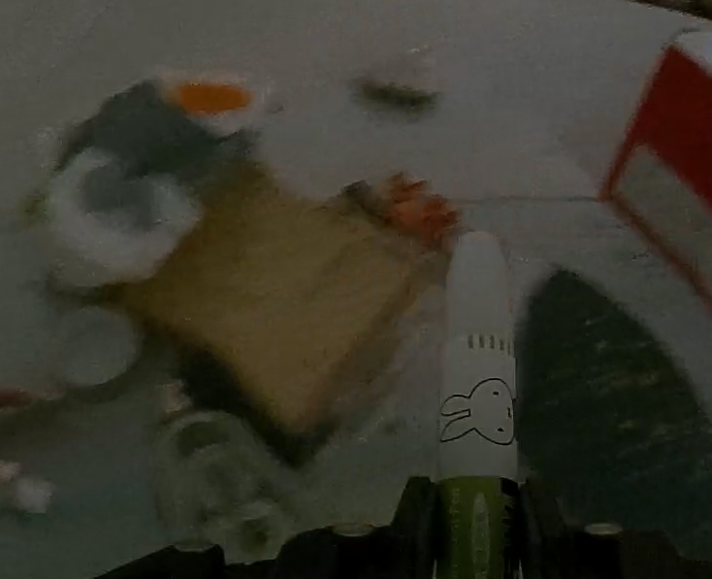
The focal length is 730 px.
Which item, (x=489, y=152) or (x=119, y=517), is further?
(x=489, y=152)

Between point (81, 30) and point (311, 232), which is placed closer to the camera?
point (311, 232)

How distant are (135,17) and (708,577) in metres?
0.498

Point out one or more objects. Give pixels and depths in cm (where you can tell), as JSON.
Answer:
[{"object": "green band", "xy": [477, 532]}, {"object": "orange-topped packet", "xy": [208, 98], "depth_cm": 29.9}, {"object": "tan board", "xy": [280, 306], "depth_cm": 27.9}]

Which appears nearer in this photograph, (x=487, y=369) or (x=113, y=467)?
(x=487, y=369)

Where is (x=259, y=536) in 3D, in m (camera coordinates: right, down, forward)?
(-0.035, 0.084, 0.238)

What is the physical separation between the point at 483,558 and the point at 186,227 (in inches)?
7.00

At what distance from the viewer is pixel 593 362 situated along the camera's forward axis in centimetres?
32.4

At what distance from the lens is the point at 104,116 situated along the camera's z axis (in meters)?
0.276

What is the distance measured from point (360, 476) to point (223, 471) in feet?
0.177

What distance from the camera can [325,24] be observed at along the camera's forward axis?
49.4 centimetres

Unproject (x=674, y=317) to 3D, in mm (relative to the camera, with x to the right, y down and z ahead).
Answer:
(164, 14, 350)

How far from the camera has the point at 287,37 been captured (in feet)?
1.564

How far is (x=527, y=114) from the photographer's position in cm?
45.3

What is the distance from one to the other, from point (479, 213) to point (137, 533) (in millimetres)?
237

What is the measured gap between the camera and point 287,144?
39.9 centimetres

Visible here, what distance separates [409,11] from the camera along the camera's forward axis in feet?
1.716

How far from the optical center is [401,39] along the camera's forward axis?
1.621ft
